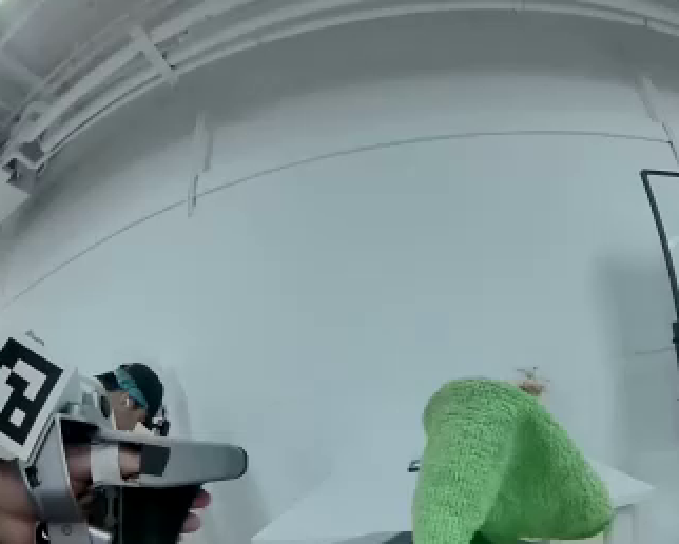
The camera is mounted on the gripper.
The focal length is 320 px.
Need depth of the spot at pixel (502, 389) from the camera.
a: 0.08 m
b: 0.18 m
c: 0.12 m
a
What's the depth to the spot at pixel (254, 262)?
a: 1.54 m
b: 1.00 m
a
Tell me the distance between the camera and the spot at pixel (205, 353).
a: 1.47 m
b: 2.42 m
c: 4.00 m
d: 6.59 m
a
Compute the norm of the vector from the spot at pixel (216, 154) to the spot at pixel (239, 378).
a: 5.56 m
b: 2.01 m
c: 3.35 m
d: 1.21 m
d
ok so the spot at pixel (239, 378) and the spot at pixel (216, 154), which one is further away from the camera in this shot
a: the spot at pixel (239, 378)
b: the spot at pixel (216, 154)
b
